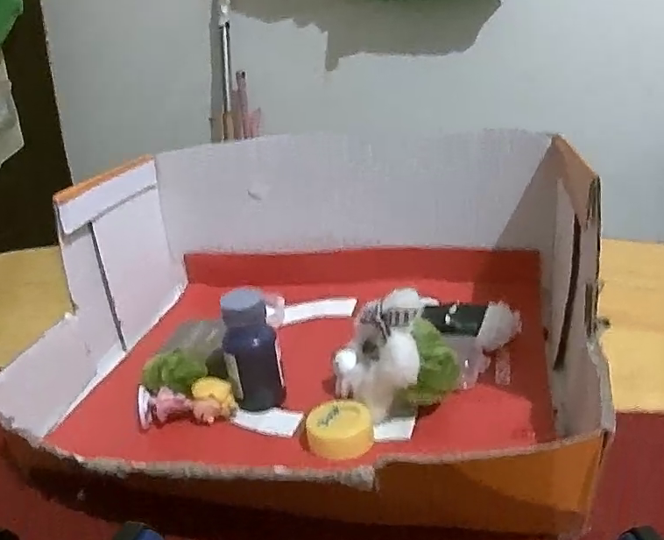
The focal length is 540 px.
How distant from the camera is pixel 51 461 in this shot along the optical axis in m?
0.206

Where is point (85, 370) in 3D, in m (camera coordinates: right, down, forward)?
(-0.152, 0.055, 0.303)

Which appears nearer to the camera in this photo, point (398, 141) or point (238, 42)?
point (398, 141)

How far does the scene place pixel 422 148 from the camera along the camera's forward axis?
1.098ft

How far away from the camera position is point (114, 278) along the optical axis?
13.16 inches

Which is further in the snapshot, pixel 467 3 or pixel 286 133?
pixel 286 133

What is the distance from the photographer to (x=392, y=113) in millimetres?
1298

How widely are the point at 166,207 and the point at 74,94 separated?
54.44 inches

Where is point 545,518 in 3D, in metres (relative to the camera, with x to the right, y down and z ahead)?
(0.074, 0.085, 0.163)

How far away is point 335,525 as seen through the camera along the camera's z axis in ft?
0.634

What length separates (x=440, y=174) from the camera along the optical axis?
1.103 ft

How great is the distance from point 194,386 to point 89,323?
0.333 ft

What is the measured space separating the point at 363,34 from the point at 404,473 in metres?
1.254

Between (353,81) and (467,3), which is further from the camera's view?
(353,81)

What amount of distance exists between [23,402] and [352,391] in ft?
0.579

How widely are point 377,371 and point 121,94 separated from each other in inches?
58.40

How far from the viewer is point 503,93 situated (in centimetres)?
120.8

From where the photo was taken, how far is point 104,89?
145.1 cm

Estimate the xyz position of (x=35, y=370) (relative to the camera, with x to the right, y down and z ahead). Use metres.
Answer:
(-0.164, 0.047, 0.261)

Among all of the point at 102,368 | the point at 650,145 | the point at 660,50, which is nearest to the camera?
the point at 102,368

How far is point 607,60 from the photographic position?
3.604 ft

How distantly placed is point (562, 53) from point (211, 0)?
872mm

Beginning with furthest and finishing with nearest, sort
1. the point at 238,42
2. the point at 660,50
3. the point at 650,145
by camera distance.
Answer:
the point at 238,42
the point at 650,145
the point at 660,50
